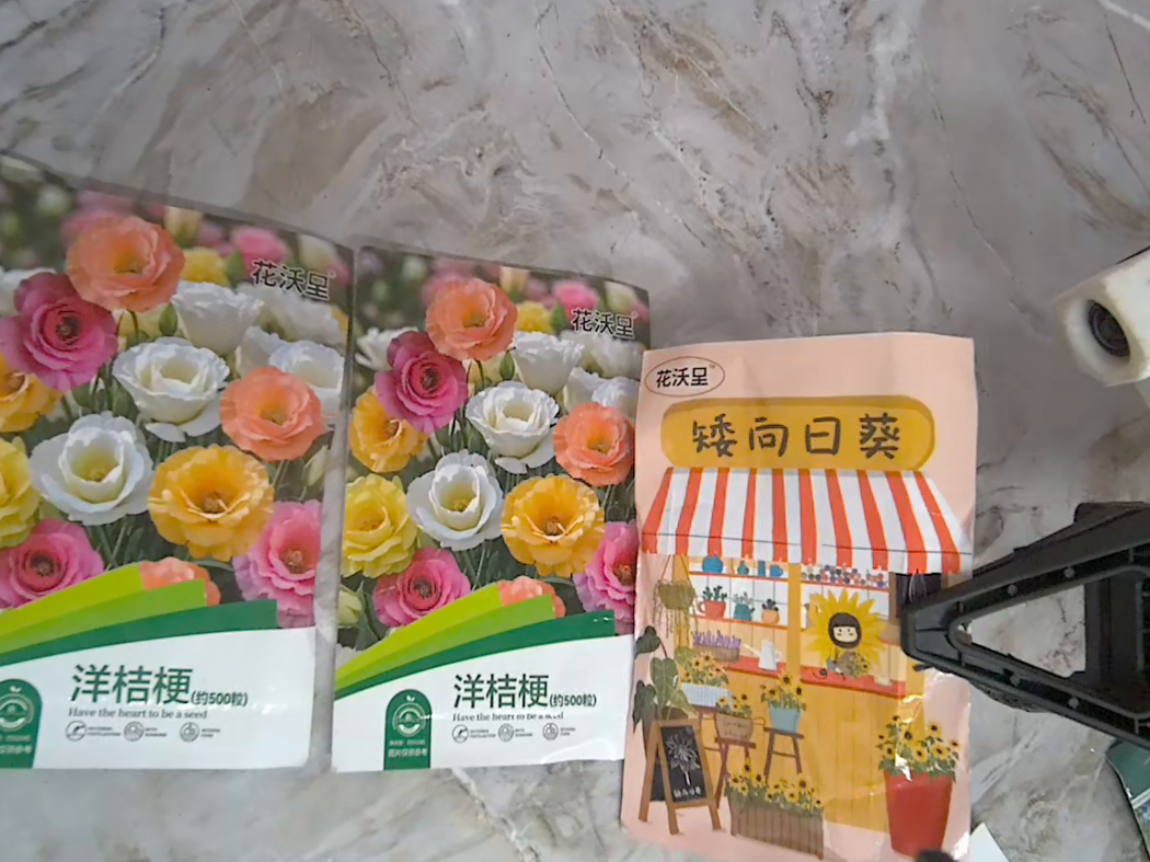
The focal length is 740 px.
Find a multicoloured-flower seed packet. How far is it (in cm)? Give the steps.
Location: (490, 540)
Opposite edges: (345, 508), (635, 521)
Apparent size = √((635 - 345)² + (521 - 508)²) = 290 px
True size ≈ 10.9 cm
Distance from the camera = focal length · true size / apparent size = 740 · 10.9 / 290 = 27.8 cm
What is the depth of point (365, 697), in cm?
25.5
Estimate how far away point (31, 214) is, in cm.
24.3
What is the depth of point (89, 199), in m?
0.249
